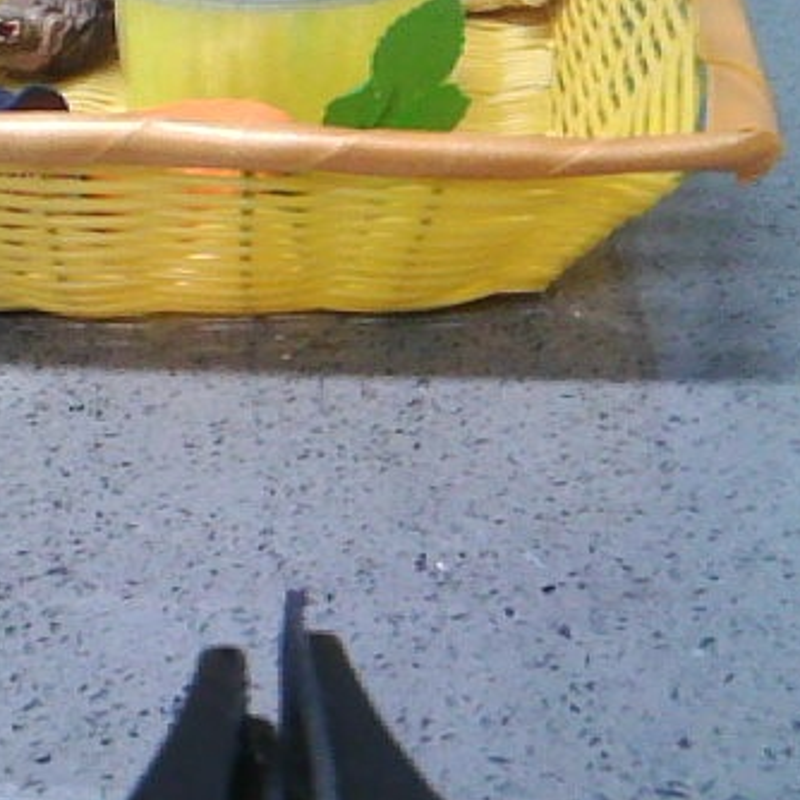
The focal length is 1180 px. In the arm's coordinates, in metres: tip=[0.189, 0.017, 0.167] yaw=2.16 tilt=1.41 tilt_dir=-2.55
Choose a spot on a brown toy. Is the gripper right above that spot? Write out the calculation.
Brown toy: at (46, 25)
Going straight down, the gripper lands: below the picture
Offset right in the picture ≈ -0.082 m
Offset up in the picture ≈ 0.379 m
Picture right, in the arm's axes = (cos(yaw), sin(yaw)) = (cos(2.16), sin(2.16)) = (-0.556, 0.831)
Picture up, in the arm's axes = (-sin(yaw), cos(yaw)) = (-0.831, -0.556)
Move = offset right × picture right + offset up × picture up = -0.082 × (-0.556, 0.831) + 0.379 × (-0.831, -0.556) = (-0.269, -0.279) m
New position = tip + move = (0.189, 0.017) + (-0.269, -0.279) = (-0.080, -0.262) m
Length of the move = √((-0.269)² + (-0.279)²) = 0.388 m
Lined up (within 0.02 m)? 0.388 ≥ 0.02, so no
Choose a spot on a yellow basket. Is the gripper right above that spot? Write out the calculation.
Yellow basket: at (211, 223)
Going straight down, the gripper lands: below the picture
Offset right in the picture ≈ -0.013 m
Offset up in the picture ≈ 0.169 m
Picture right, in the arm's axes = (cos(yaw), sin(yaw)) = (cos(2.16), sin(2.16)) = (-0.556, 0.831)
Picture up, in the arm's axes = (-sin(yaw), cos(yaw)) = (-0.831, -0.556)
Move = offset right × picture right + offset up × picture up = -0.013 × (-0.556, 0.831) + 0.169 × (-0.831, -0.556) = (-0.133, -0.105) m
New position = tip + move = (0.189, 0.017) + (-0.133, -0.105) = (0.056, -0.088) m
Length of the move = √((-0.133)² + (-0.105)²) = 0.169 m
Lined up (within 0.02 m)? 0.169 ≥ 0.02, so no
